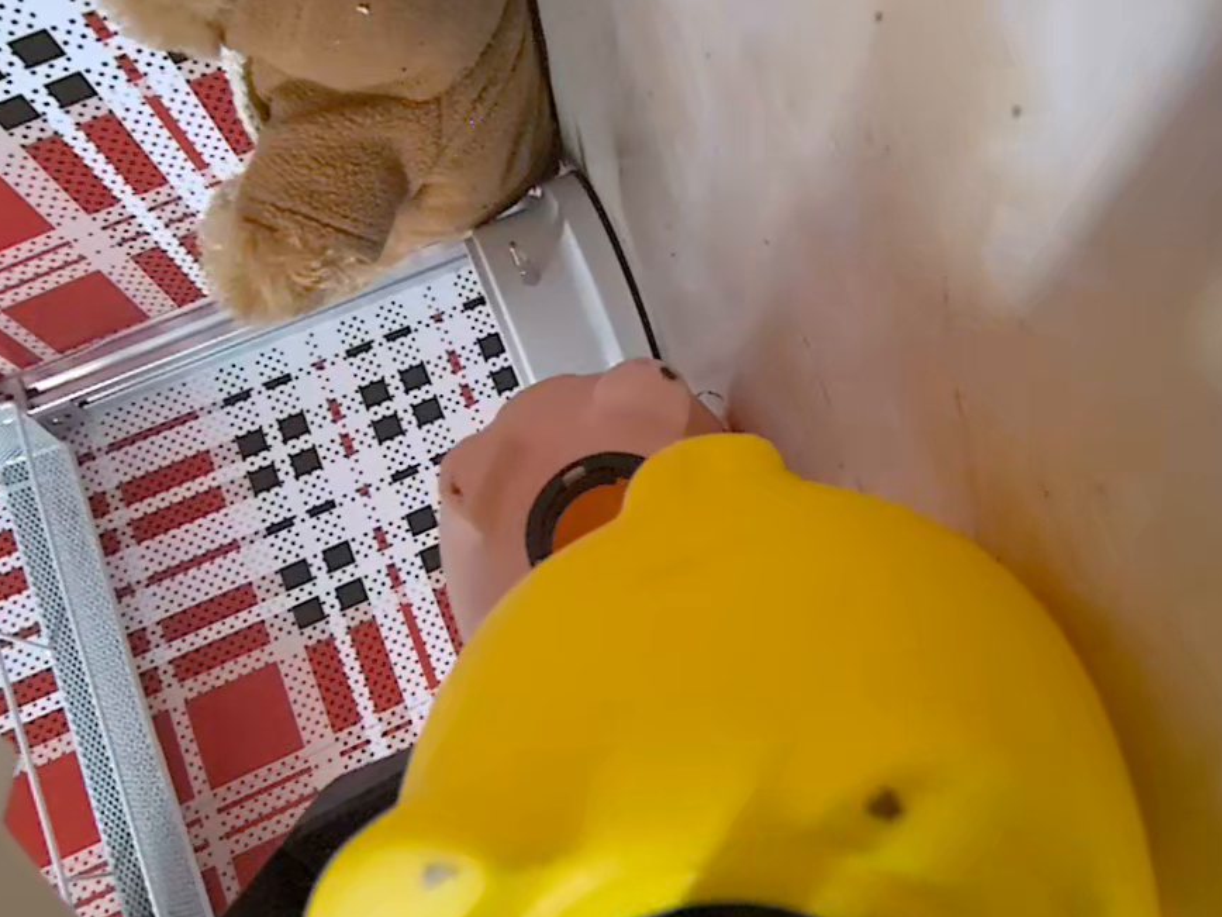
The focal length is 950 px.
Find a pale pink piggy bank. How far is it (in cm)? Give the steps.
Pixel: (537, 476)
Edges: (442, 554), (672, 371)
Apparent span = √((672 - 442)² + (554 - 371)²) = 294 px
True span ≈ 8.1 cm
Distance = focal length · true span / apparent span = 950 · 8.1 / 294 = 26.2 cm
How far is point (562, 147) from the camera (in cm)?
42.2
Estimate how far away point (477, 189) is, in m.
0.376
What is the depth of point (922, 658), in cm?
10.6
